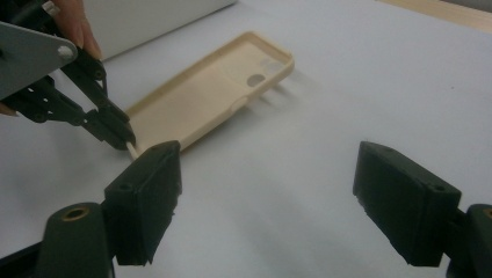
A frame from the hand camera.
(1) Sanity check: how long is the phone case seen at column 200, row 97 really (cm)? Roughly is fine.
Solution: Approx. 17 centimetres.
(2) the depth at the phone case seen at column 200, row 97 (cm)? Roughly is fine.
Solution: Approx. 25 centimetres.
